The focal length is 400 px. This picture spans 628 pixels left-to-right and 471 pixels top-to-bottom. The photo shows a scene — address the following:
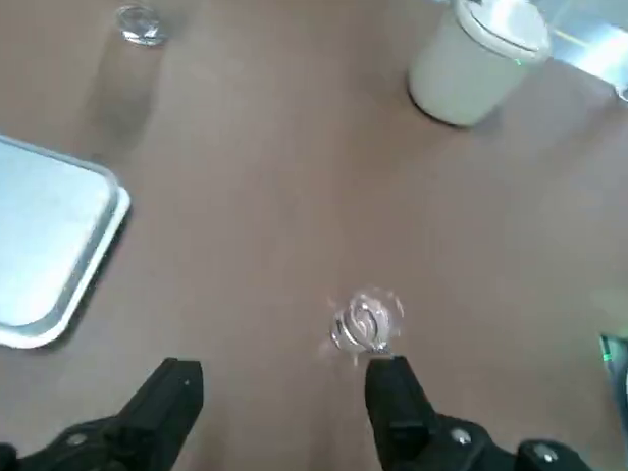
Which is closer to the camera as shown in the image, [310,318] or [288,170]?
[310,318]

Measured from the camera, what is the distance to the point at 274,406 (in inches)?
12.75

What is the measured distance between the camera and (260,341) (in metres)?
0.345

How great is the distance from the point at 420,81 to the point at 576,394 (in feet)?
1.417

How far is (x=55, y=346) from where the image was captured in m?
0.291

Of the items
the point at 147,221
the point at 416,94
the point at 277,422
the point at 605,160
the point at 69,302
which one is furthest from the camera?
the point at 605,160

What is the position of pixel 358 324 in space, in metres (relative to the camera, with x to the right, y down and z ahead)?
(0.043, 0.087, 0.382)

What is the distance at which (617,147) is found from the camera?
0.713m

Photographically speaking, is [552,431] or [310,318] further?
[552,431]

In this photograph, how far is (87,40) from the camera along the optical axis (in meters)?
0.430

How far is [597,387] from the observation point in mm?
447

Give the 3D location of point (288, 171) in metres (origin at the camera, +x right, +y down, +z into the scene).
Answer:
(-0.029, -0.071, 0.439)

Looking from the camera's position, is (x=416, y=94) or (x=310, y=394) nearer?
(x=310, y=394)

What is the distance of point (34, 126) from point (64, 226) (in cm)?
12.9

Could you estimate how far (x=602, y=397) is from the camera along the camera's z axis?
1.453 feet

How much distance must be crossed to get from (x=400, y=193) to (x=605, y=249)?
33.6 centimetres

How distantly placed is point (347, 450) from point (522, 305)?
0.910ft

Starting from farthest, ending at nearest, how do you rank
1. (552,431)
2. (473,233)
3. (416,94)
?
(416,94) > (473,233) > (552,431)

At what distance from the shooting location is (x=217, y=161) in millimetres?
415

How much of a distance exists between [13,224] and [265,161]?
9.27 inches

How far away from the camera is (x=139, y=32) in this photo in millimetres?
451

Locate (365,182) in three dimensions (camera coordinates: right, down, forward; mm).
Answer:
(61, -62, 470)

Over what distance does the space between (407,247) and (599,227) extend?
35.1cm
